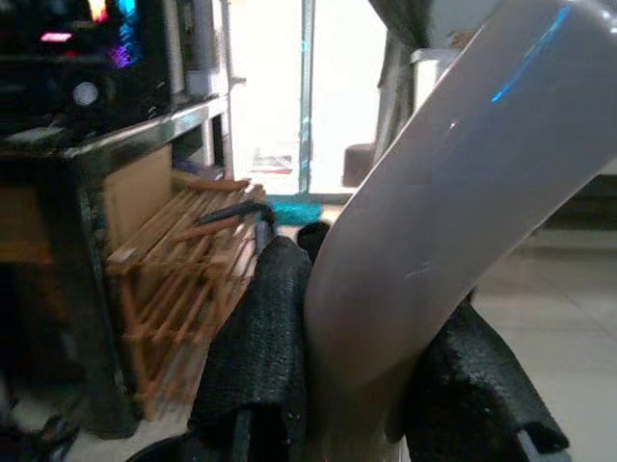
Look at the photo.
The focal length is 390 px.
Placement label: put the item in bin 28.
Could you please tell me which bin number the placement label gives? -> The label gives bin 28.
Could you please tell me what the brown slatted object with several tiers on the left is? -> A slatted shelf rack
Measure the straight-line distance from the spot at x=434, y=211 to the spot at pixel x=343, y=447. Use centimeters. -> 4.6 centimeters
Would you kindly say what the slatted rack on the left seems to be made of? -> It seems to be made of wood or bamboo.
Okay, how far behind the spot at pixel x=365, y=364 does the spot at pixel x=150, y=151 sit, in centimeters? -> 94.3 centimeters
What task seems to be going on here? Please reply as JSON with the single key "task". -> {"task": "holding a long, pale, smooth object in a black gripper"}
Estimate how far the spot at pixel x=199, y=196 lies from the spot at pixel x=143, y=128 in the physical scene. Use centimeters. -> 26.8 centimeters
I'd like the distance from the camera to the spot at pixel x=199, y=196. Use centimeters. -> 112.6 centimeters
